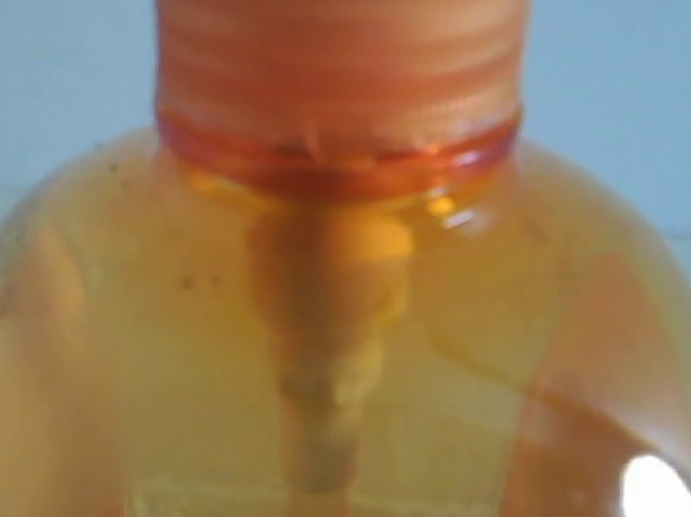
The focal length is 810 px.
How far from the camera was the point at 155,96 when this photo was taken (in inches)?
17.14

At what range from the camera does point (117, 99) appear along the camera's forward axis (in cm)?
44.6

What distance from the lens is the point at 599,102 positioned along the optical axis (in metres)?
0.421

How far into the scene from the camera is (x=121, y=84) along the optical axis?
0.441 meters

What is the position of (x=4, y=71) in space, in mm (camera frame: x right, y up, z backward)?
(-190, 104, -443)

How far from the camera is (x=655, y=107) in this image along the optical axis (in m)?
0.420

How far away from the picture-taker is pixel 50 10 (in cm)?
41.9

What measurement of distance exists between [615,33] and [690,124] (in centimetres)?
6.6

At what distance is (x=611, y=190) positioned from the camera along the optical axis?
451 mm

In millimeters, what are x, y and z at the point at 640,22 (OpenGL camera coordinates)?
(143, 115, -394)

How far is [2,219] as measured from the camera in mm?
464

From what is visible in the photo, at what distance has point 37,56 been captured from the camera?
436 millimetres

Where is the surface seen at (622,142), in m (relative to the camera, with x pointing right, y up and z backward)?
(0.147, 0.062, -0.433)
